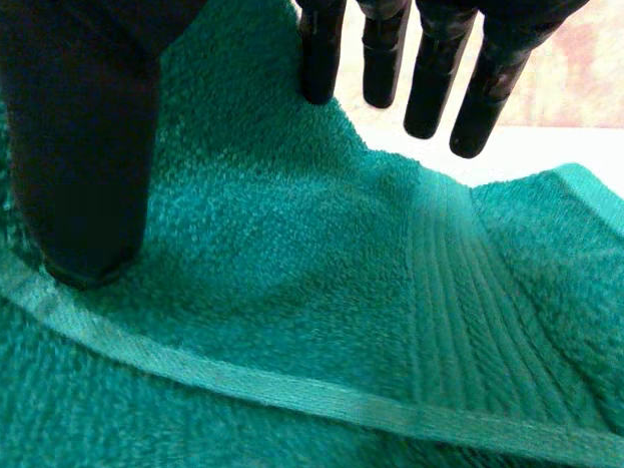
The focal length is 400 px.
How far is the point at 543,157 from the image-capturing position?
13.68 inches

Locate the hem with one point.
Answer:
(242, 388)

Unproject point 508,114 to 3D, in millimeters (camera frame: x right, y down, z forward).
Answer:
(271, -165, 542)

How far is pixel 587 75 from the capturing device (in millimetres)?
476

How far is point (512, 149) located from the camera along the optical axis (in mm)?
395

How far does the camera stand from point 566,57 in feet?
1.579

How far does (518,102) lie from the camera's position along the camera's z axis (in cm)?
53.0

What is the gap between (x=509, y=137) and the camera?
461 mm

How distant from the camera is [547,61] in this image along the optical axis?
1.619 ft

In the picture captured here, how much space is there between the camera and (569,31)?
0.470 metres
